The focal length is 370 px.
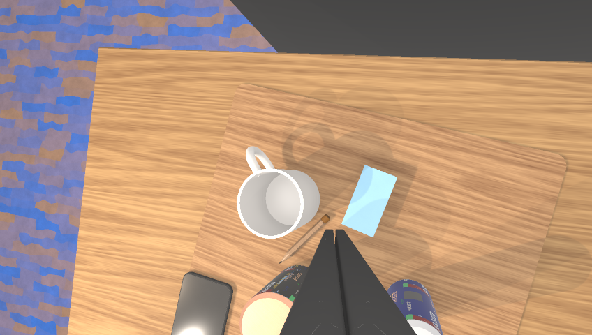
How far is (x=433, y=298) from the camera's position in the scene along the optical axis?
1.402 ft

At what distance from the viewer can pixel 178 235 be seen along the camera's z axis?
0.517 m

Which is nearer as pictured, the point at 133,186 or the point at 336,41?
the point at 133,186

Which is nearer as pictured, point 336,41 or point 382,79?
point 382,79

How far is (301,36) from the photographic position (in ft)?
3.881

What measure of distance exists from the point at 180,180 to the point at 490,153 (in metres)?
0.400

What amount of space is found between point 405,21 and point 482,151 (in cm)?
68.0

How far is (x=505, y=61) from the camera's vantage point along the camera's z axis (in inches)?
16.38

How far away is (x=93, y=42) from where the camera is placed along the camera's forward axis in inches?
66.08

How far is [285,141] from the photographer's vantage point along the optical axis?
478 millimetres

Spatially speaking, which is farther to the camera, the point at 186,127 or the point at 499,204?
the point at 186,127

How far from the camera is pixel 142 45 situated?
1.611 m

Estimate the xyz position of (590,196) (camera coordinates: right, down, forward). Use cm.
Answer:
(31.6, 3.1, 39.2)

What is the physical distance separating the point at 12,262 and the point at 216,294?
71.66 inches

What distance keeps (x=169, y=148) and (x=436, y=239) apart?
0.375 metres

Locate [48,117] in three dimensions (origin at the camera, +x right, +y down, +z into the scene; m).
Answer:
(-1.173, -0.237, 1.734)

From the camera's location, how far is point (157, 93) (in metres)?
0.531
